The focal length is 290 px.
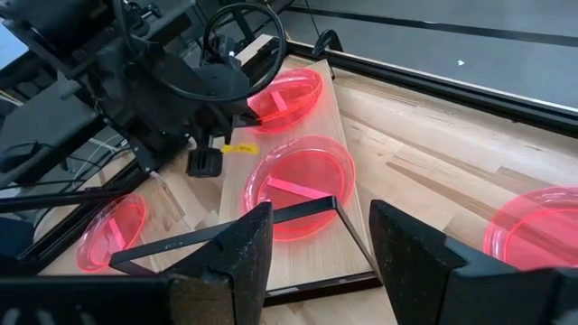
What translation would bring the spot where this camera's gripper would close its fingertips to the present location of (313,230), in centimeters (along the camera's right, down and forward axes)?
(1.2, 5.9, 23.3)

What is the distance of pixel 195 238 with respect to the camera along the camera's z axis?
225 mm

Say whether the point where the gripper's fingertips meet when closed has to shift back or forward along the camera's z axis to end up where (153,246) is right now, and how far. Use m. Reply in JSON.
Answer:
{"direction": "forward", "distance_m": 0.129}

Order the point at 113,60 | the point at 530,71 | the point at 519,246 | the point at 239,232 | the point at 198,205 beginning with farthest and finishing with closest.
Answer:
the point at 530,71, the point at 198,205, the point at 519,246, the point at 113,60, the point at 239,232

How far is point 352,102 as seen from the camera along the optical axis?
51.8 centimetres

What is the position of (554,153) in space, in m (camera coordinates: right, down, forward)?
(0.296, -0.011, 0.330)

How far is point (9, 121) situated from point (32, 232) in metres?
0.795

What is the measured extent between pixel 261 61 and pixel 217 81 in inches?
17.14

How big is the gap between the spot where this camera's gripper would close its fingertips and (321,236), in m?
0.235

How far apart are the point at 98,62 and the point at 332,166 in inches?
10.75

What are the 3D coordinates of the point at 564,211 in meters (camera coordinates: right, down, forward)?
(0.272, 0.048, 0.293)

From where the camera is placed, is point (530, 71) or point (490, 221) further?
point (530, 71)

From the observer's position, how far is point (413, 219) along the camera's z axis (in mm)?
87

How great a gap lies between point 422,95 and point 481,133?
0.378 ft

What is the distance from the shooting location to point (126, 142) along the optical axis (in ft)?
2.498

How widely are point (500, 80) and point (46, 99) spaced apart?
208.0 centimetres

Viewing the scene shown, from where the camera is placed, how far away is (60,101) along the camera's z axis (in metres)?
1.029

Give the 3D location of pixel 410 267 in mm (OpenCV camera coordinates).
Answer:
(30, 27, 75)

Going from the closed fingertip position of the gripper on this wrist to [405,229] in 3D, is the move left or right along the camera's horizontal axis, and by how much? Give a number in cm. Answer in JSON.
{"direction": "right", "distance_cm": 1.9}

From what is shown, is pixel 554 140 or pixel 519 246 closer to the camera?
pixel 519 246

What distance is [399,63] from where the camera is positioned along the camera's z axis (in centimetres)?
189.9

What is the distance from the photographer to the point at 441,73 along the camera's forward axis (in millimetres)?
1716

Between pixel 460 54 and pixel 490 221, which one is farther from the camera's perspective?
pixel 460 54

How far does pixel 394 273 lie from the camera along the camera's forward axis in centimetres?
8.5

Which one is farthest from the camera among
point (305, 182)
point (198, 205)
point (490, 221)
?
point (198, 205)

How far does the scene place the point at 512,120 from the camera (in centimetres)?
37.5

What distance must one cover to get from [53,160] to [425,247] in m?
1.052
